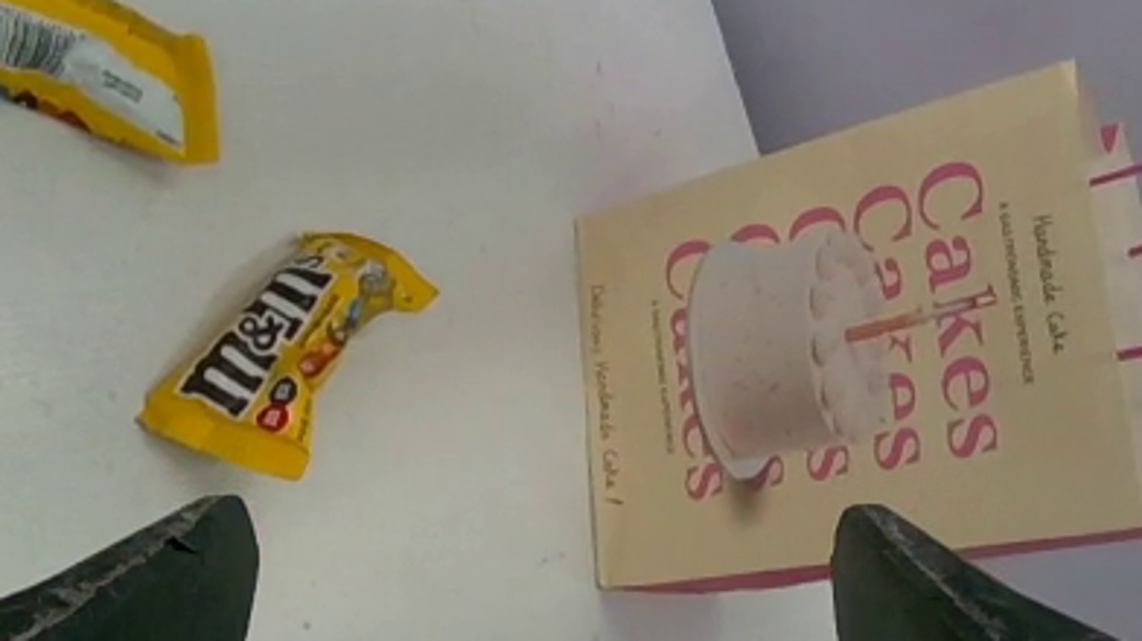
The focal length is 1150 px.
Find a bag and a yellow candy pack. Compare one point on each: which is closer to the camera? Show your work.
Bag: pixel (901, 313), depth ≈ 52.2 cm
Yellow candy pack: pixel (71, 53), depth ≈ 40.1 cm
Comparison: 40.1 < 52.2
Closer to the camera: yellow candy pack
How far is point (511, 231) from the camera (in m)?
0.604
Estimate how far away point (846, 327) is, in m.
0.540
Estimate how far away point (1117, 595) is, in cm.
82.0
